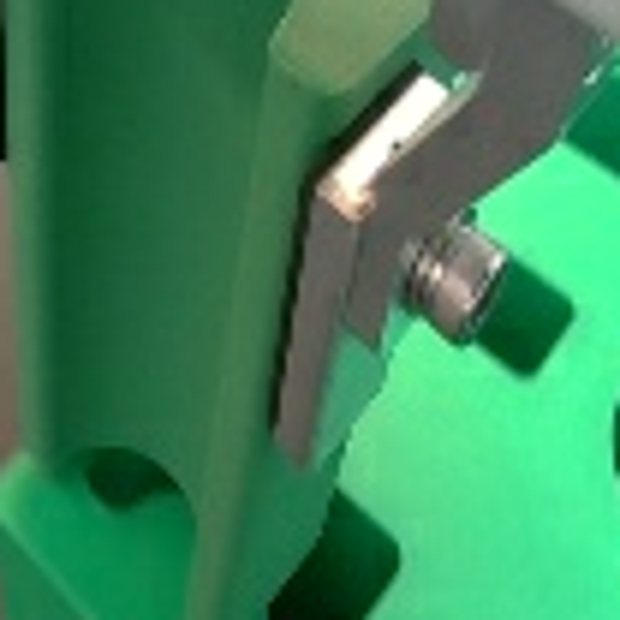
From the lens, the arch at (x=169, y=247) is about 17 cm away.
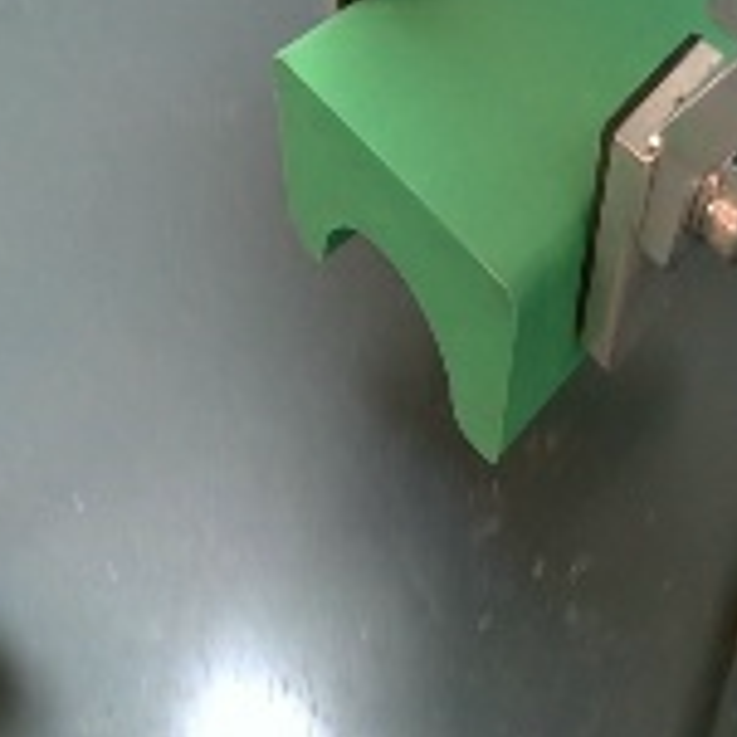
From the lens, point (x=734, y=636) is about 16 cm away.
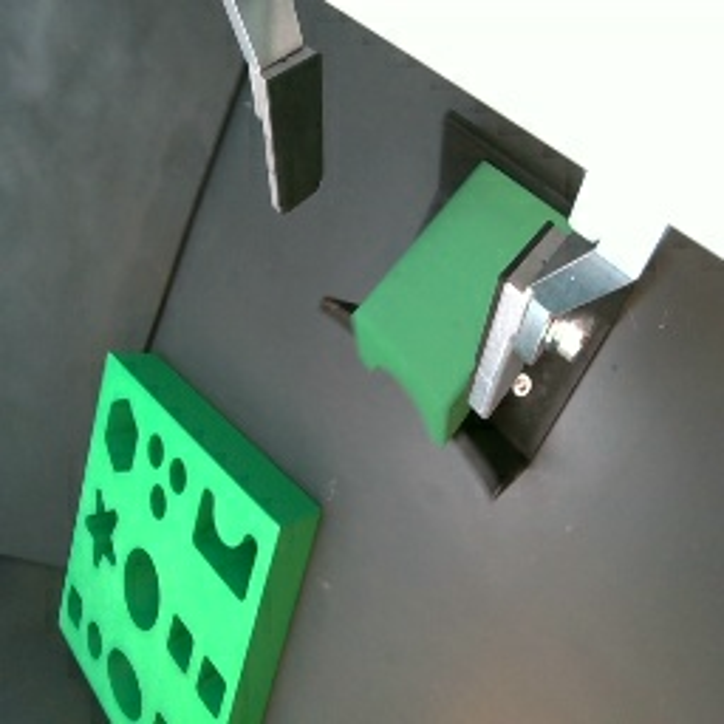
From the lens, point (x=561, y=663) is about 25 cm away.
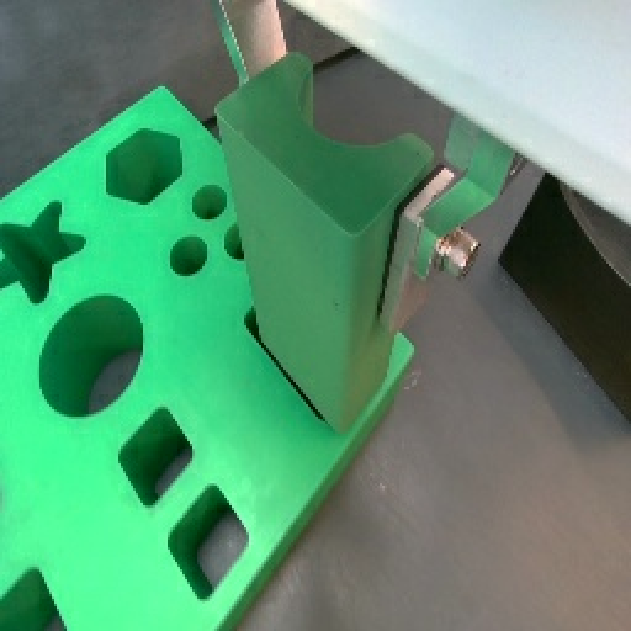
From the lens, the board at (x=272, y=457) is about 18 cm away.
